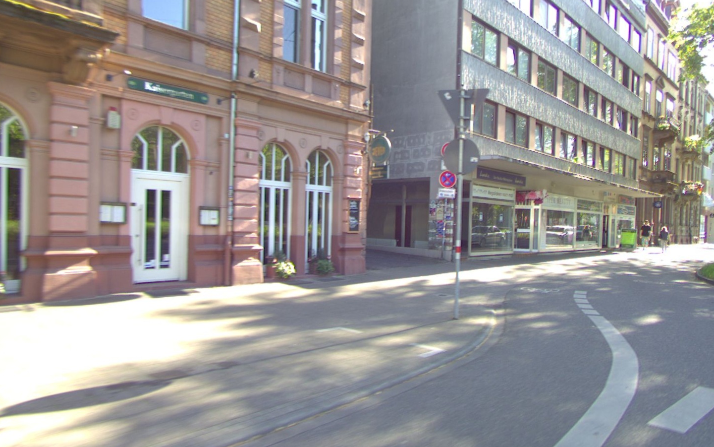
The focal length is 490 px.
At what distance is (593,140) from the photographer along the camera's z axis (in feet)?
92.8

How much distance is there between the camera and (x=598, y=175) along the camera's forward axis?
2871 centimetres

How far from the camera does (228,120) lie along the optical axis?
1092cm

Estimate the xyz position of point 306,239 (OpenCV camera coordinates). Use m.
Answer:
(-1.34, 0.42, 12.96)

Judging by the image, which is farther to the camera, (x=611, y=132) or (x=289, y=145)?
(x=611, y=132)

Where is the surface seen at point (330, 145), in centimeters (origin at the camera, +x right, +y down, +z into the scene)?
(-73, -202, 1324)

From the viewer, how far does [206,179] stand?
421 inches

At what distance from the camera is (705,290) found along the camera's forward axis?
12.1 meters

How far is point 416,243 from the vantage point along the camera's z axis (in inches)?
823

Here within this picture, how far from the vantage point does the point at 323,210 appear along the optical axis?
13393mm

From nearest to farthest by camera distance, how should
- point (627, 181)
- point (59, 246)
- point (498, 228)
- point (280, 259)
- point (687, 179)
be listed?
point (59, 246) → point (280, 259) → point (498, 228) → point (627, 181) → point (687, 179)

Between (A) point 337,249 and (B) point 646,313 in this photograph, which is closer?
(B) point 646,313

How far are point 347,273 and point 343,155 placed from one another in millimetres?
3127

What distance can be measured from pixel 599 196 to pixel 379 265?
19379 mm

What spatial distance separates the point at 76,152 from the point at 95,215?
114 centimetres

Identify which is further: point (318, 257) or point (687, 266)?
point (687, 266)

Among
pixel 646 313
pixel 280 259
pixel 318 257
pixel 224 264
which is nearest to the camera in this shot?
pixel 646 313

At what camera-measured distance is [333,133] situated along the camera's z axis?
13.3 meters

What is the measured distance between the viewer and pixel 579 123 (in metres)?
26.3

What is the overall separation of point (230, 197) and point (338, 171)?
3.66 m

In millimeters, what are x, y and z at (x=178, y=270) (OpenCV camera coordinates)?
(-3899, 974, 10486)

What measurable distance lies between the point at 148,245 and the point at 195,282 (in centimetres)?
159

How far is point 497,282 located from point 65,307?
9865 millimetres
